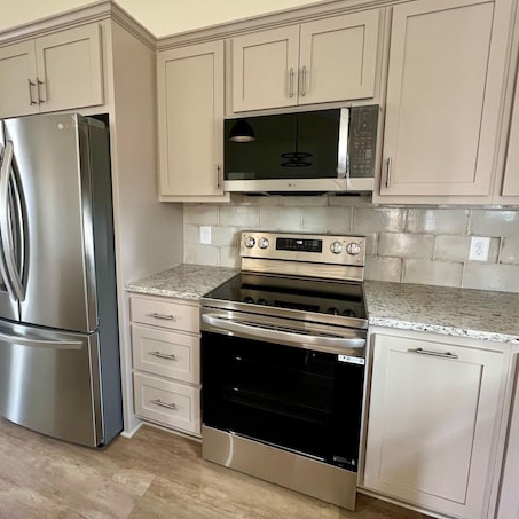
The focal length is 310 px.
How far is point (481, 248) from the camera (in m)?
1.667
